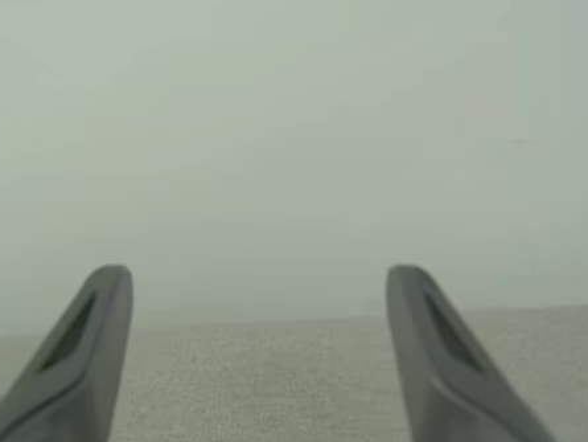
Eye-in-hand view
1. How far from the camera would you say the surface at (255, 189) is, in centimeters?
approx. 63.7 cm
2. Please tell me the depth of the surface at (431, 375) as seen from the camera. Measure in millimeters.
approx. 82 mm
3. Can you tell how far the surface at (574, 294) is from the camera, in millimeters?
approx. 660 mm
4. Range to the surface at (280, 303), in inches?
approx. 26.8 in
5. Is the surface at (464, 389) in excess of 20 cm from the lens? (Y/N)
N
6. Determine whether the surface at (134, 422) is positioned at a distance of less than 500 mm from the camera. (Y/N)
Y
